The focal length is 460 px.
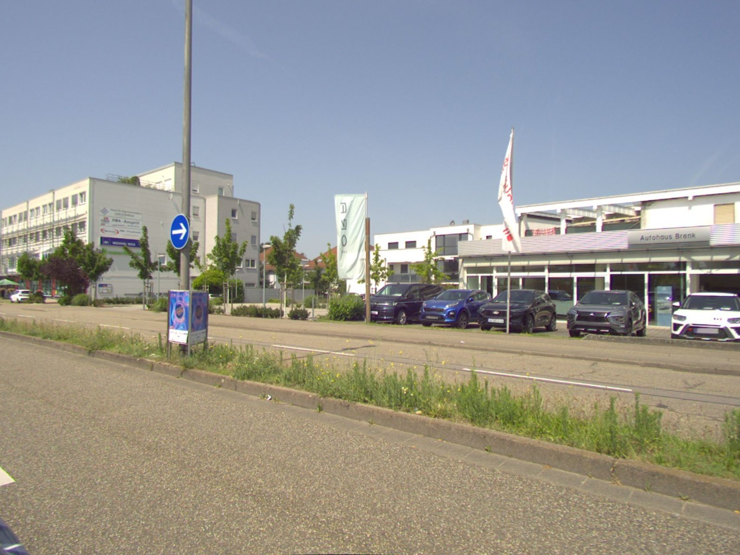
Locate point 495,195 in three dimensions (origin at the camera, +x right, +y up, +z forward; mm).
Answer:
(4224, 2680, 15887)

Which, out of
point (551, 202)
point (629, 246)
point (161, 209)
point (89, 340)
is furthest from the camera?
point (161, 209)

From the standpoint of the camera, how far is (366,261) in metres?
20.3

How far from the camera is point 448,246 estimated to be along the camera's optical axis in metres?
54.9

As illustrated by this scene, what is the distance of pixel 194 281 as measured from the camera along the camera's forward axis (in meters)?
52.7

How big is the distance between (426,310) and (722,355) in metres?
9.80

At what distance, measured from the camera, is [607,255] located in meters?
22.9

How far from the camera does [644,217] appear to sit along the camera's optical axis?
2637cm

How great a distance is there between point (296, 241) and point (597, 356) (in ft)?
52.5

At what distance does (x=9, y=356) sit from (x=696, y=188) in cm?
2944

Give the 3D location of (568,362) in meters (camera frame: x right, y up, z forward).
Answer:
(4.47, -1.87, 10.75)

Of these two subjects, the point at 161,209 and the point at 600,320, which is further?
the point at 161,209

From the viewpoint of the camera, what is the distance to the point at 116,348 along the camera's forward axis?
9.00m

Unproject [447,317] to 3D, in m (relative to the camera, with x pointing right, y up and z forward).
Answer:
(3.05, -1.52, 18.42)

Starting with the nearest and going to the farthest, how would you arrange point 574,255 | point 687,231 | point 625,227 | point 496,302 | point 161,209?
point 496,302 → point 687,231 → point 574,255 → point 625,227 → point 161,209

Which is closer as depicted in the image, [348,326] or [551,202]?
[348,326]

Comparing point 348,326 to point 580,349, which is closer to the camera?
point 580,349

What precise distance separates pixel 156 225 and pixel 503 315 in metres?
53.2

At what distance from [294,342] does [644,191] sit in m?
22.0

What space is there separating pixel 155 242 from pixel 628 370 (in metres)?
59.0

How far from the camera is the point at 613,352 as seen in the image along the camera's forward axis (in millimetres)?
11885

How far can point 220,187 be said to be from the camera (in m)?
66.6

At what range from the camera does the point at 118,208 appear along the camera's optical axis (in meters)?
54.5
